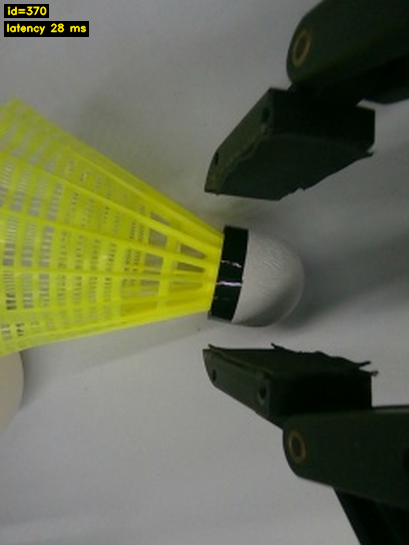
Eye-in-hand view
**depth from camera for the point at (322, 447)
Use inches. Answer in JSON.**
{"estimate_in": 2.2}

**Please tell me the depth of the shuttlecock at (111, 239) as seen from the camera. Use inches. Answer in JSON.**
{"estimate_in": 3.4}

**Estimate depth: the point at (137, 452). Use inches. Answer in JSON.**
{"estimate_in": 5.2}

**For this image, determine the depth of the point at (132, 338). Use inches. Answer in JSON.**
{"estimate_in": 5.1}

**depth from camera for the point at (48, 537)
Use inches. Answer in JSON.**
{"estimate_in": 5.8}

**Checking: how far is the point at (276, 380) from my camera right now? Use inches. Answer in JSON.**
{"estimate_in": 2.5}

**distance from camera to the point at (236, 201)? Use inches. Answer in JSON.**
{"estimate_in": 4.6}

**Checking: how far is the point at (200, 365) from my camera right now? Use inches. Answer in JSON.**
{"estimate_in": 4.9}

